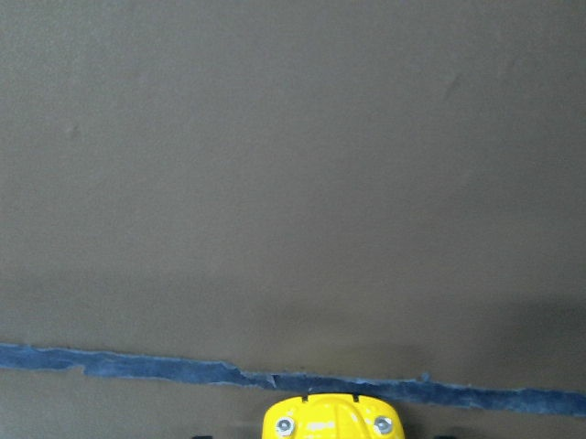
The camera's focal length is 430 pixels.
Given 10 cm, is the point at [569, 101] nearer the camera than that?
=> nope
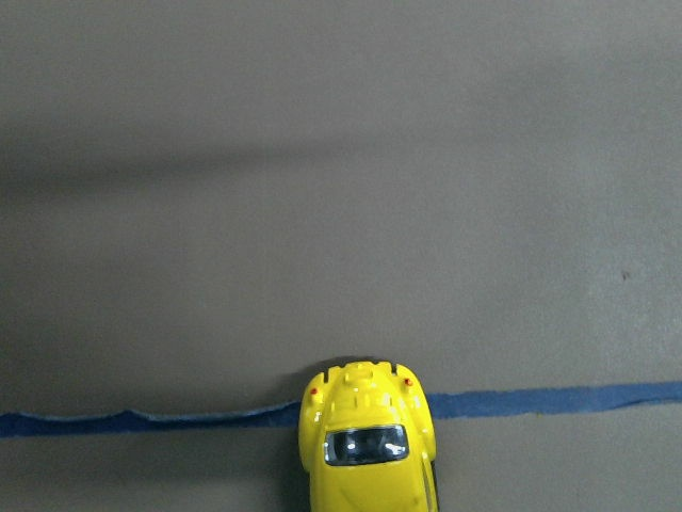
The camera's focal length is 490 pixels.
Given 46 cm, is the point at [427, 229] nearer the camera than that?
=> yep
